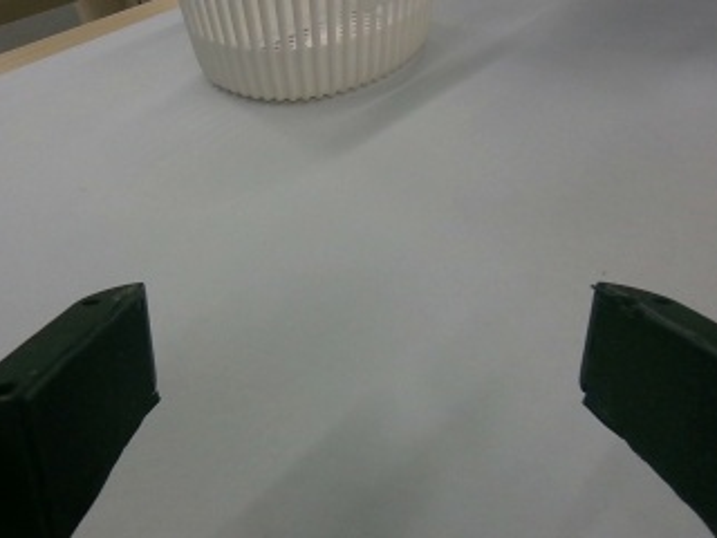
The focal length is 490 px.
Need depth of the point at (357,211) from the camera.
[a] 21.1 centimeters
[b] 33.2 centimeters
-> a
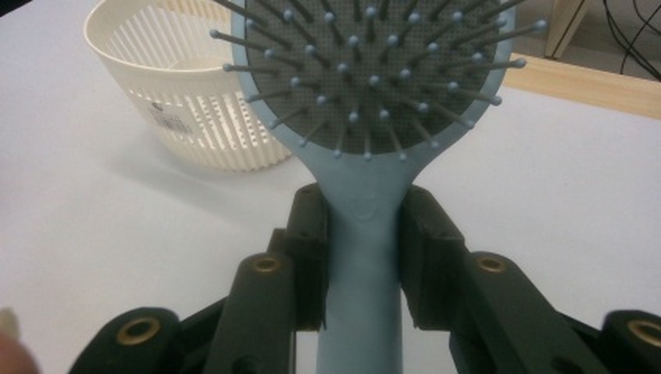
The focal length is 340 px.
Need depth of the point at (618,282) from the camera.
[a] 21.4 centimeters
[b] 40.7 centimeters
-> a
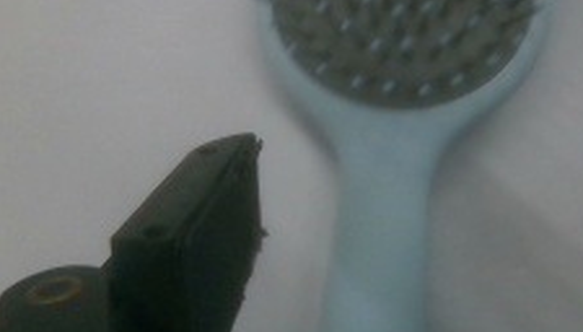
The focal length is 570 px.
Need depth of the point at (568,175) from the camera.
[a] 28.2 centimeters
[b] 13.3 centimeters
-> b
